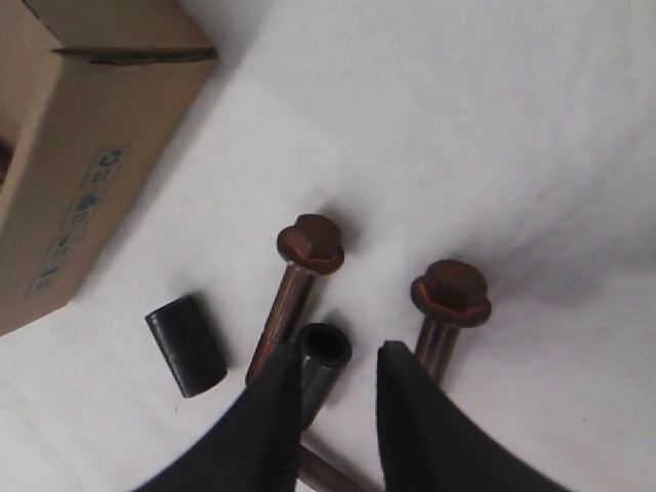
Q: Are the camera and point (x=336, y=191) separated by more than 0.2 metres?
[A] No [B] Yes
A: A
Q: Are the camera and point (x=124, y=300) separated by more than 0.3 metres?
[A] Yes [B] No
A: B
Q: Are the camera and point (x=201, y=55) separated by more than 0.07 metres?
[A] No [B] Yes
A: B
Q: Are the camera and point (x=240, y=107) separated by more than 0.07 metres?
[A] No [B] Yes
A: B
